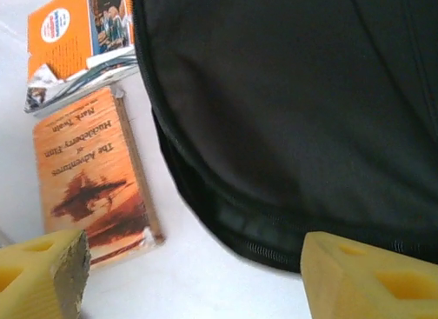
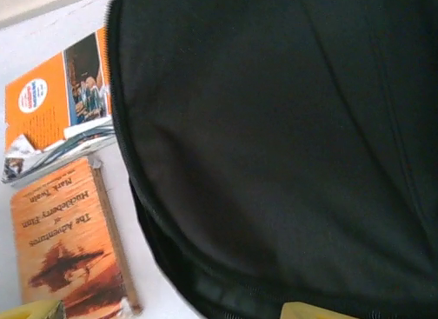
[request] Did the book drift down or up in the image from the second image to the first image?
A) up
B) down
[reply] A
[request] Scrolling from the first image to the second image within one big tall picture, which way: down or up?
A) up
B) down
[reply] A
